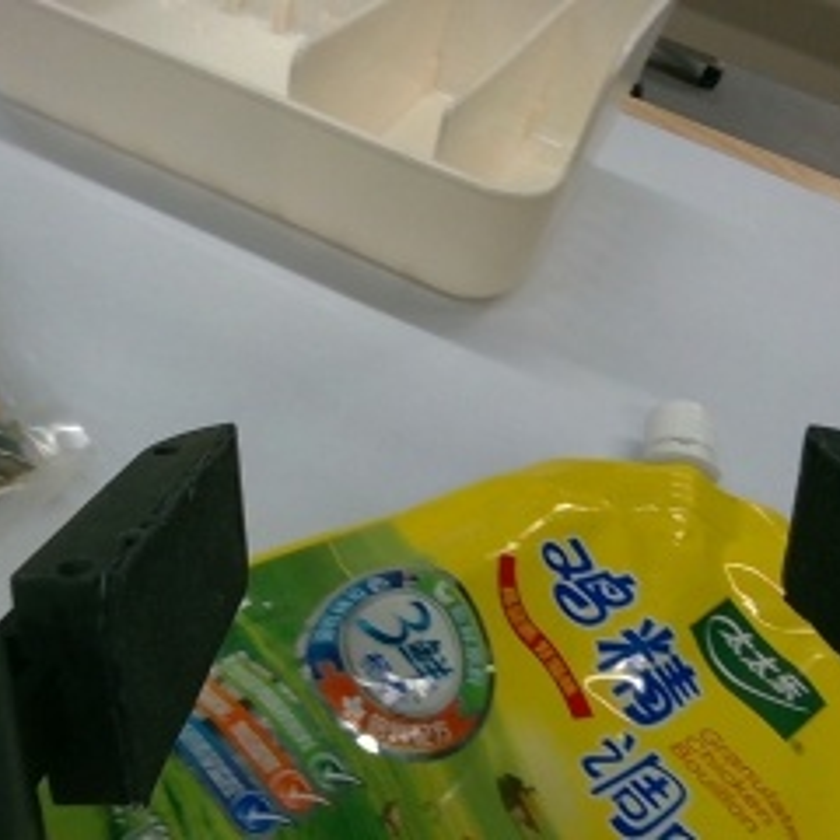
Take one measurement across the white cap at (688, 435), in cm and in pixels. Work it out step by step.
True size: about 1.7 cm
Edges: (650, 425), (711, 442)
Apparent size = sqrt((711 - 650)^2 + (442 - 425)^2) = 63 px
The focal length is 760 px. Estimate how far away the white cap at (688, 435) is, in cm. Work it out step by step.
Depth = focal length * true size / apparent size = 760 * 1.7 / 63 = 20.5 cm
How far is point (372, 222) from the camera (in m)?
0.24
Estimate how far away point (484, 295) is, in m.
0.25
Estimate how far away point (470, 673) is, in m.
0.15
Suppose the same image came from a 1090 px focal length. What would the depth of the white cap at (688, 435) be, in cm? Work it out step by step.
Depth = focal length * true size / apparent size = 1090 * 1.7 / 63 = 29.4 cm
